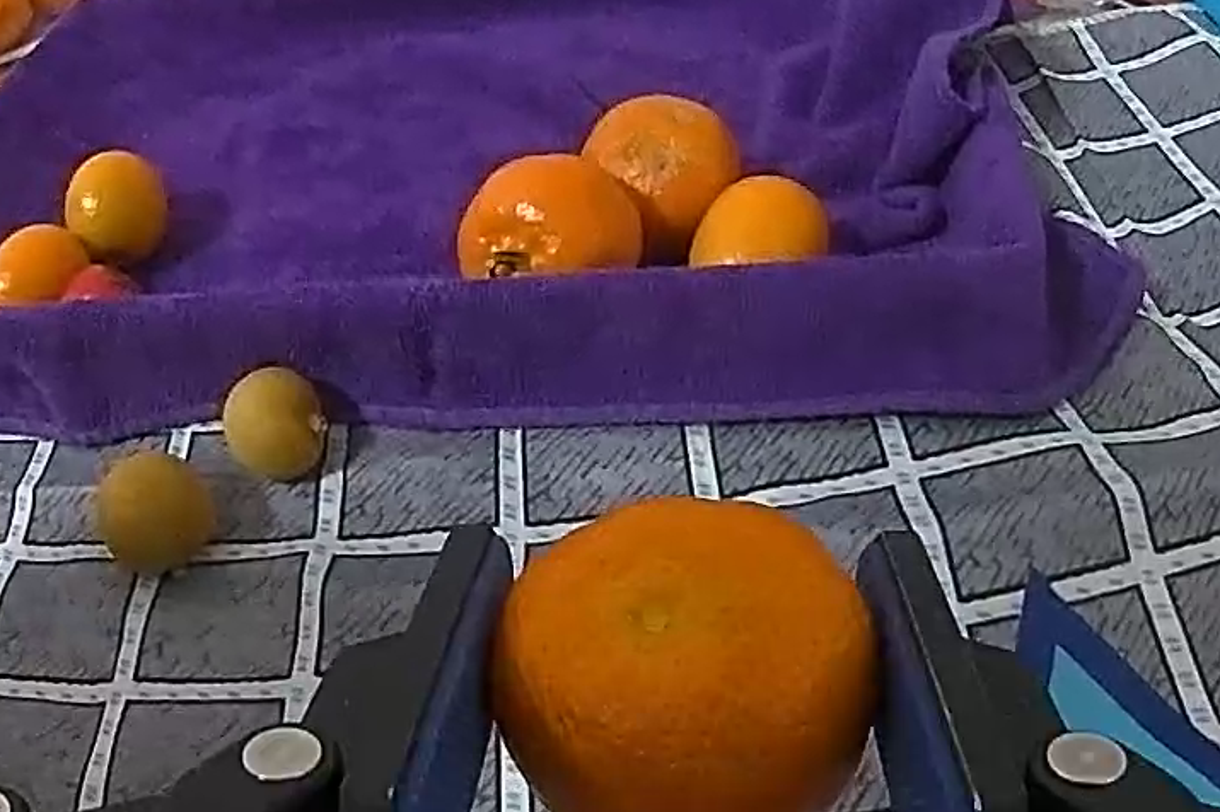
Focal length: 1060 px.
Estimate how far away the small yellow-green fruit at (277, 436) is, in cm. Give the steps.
Real size ≈ 2.5 cm
Edges: (258, 369), (289, 478)
Apparent size = √((289 - 258)² + (478 - 369)²) = 113 px
Distance = focal length · real size / apparent size = 1060 · 2.5 / 113 = 23.5 cm
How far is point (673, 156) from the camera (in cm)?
26.1
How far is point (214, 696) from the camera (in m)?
0.183
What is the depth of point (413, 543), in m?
0.216
